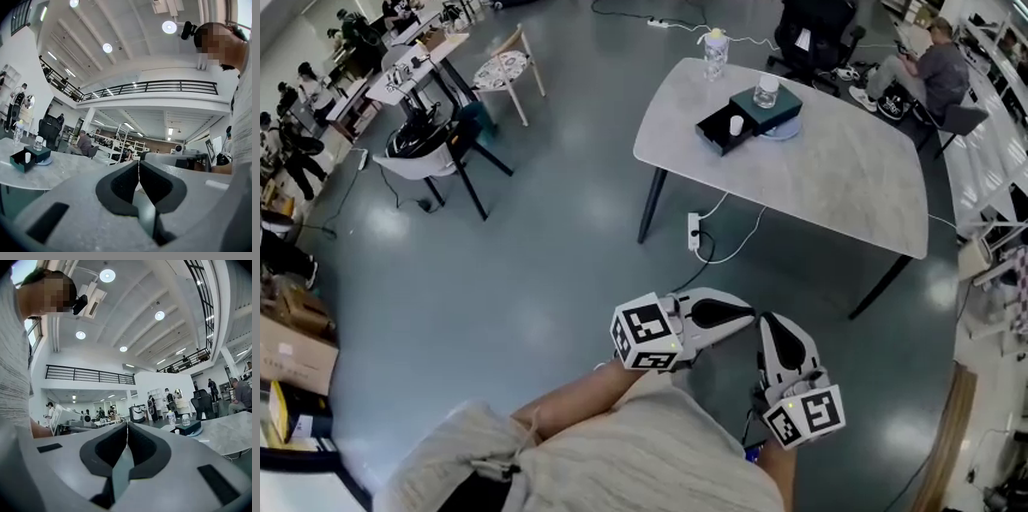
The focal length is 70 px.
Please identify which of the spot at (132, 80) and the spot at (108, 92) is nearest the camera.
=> Of the spot at (132, 80) and the spot at (108, 92), the one in front from the camera's view is the spot at (108, 92).
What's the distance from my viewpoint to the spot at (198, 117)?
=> Looking through the camera, the spot at (198, 117) is about 2.16 metres away.
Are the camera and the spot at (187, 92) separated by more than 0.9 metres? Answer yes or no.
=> yes
